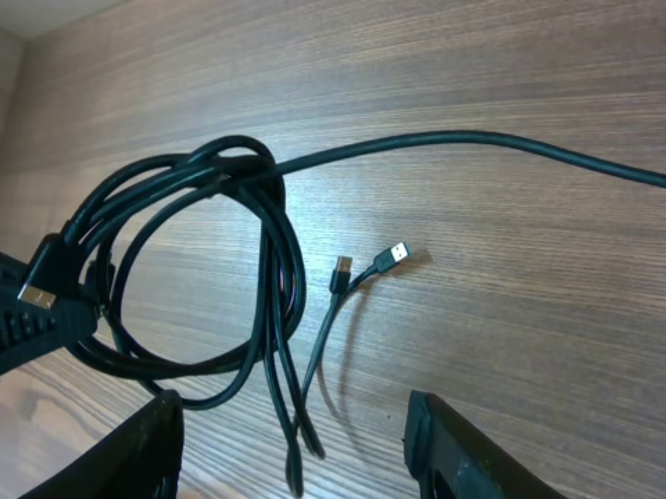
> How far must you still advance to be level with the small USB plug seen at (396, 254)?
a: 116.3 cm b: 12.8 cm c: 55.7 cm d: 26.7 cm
d: 26.7 cm
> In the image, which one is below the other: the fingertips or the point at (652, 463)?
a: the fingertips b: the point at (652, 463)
b: the point at (652, 463)
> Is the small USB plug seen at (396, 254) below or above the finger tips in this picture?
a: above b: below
a: above
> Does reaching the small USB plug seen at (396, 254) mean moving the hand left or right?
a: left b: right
b: right
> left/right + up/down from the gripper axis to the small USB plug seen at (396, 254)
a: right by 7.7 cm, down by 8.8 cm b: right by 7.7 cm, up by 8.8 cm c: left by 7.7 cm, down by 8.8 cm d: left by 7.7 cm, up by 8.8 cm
a: right by 7.7 cm, down by 8.8 cm
